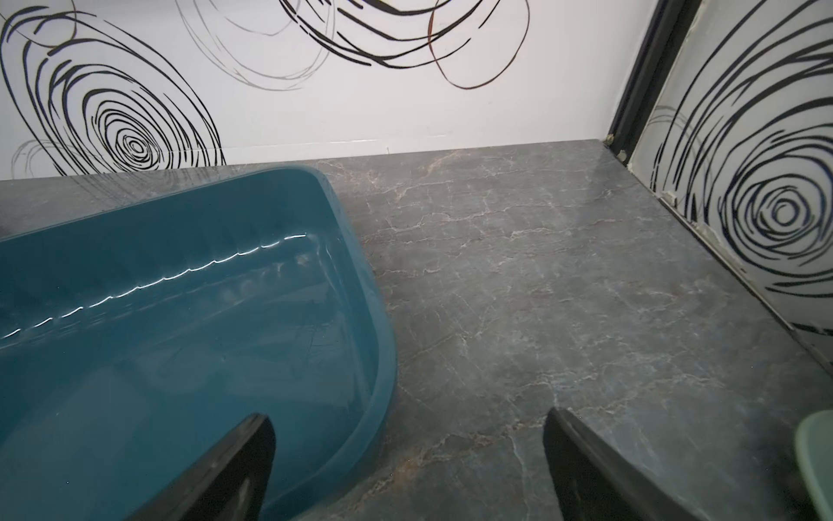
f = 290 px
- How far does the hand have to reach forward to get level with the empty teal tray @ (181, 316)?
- About 12.9 cm.
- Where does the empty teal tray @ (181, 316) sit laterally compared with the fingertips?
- Estimate: 18.7 cm to the left.
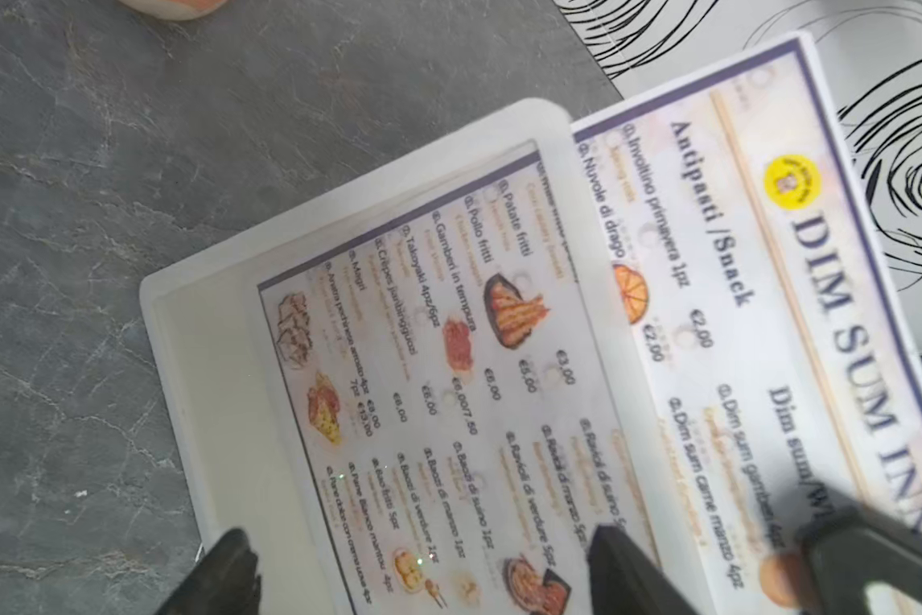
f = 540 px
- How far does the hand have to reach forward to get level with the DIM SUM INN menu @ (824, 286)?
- About 5.0 cm.
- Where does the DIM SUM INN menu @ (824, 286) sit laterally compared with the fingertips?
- Estimate: 9.9 cm to the right.
